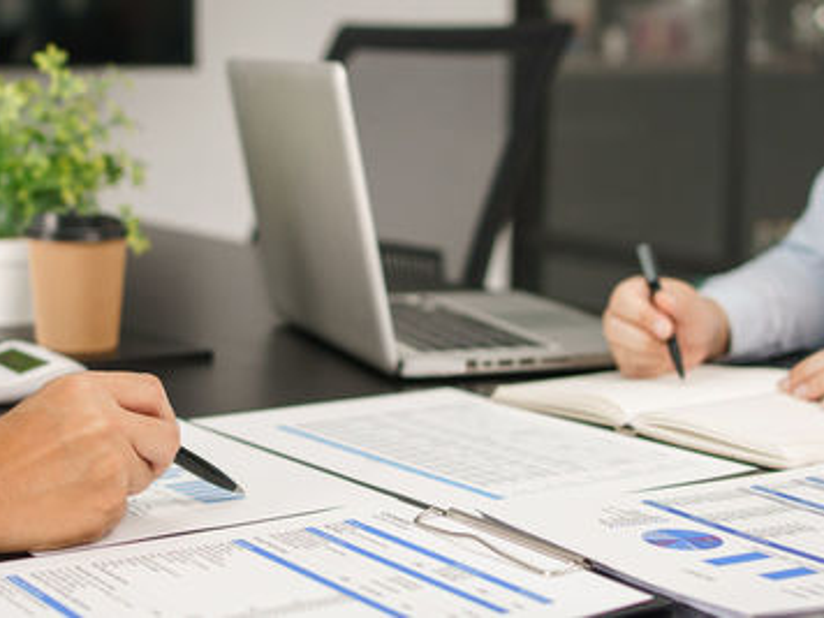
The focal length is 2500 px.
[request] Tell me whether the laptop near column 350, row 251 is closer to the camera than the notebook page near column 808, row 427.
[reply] no
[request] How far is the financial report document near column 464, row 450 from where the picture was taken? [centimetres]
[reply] 125.5 centimetres
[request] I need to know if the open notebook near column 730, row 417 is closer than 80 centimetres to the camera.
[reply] no
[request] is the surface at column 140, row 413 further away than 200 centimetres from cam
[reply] no
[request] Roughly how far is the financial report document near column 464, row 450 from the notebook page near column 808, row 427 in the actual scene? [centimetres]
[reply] 17.8 centimetres
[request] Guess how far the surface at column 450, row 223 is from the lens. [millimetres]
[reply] 2072 millimetres
